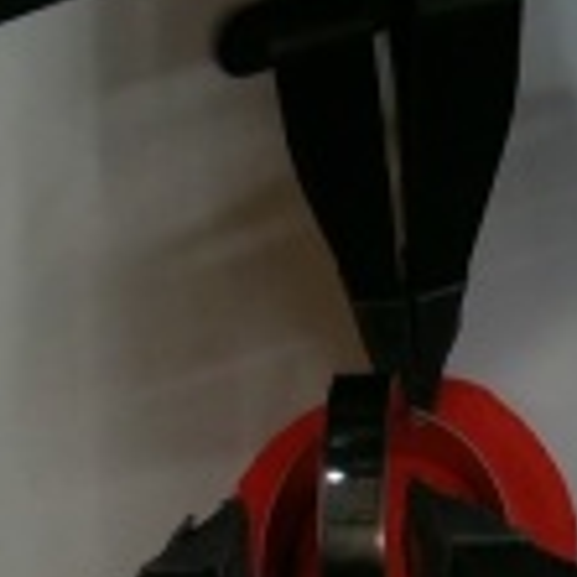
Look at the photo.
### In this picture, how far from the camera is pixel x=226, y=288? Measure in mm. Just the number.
236

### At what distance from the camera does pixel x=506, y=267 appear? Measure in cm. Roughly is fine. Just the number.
22

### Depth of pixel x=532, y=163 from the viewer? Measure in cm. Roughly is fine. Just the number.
23

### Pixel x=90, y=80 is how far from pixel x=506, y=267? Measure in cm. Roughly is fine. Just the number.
14

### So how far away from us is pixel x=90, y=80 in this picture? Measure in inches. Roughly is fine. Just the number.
11

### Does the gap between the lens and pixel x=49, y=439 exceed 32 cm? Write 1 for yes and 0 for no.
0

